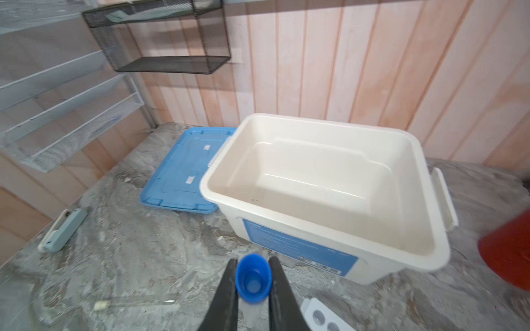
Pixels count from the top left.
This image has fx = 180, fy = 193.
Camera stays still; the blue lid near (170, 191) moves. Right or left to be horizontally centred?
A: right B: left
A
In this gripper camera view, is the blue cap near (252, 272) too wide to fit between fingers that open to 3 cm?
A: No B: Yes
A
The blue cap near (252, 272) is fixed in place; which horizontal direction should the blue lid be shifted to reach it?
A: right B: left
A
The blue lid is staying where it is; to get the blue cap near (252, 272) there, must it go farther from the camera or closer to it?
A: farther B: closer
A
